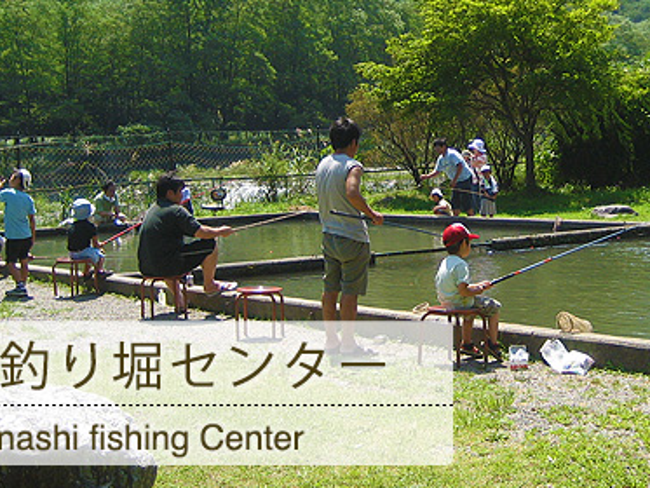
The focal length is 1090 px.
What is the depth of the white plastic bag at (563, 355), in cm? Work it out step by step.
Edge pixels: (541, 346), (588, 371)
True size ≈ 34.3 cm
Size in pixels = sqrt((588 - 541)^2 + (371 - 346)^2) = 53 px
Depth = focal length * true size / size in pixels = 1090 * 34.3 / 53 = 705.4 cm
